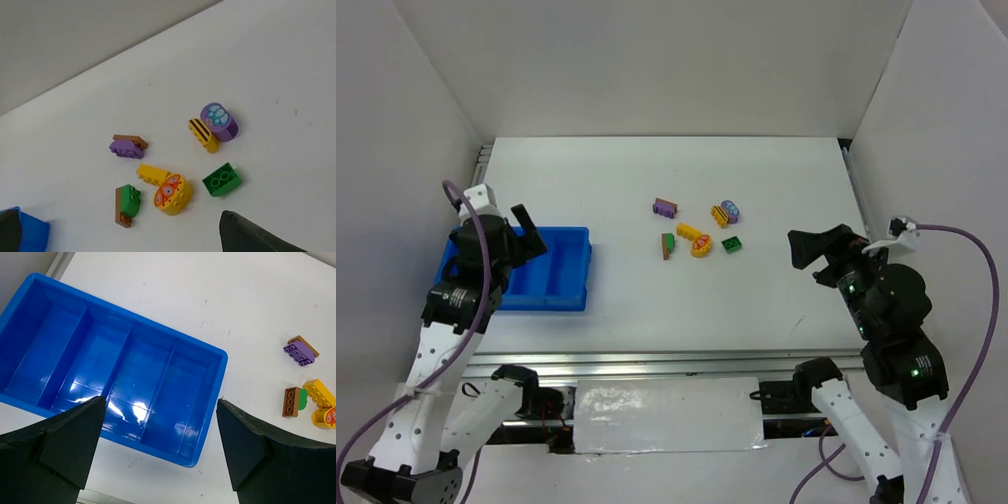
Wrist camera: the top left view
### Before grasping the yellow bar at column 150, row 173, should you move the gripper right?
Yep

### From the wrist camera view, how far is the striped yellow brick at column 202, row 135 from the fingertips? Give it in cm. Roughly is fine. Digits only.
42

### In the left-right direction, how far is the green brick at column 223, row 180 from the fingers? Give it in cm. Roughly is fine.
13 to the right

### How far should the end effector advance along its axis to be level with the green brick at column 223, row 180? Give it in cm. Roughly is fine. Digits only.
24

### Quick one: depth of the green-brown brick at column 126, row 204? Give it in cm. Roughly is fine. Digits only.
58

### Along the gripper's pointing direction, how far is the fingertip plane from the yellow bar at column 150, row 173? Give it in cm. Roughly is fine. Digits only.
29

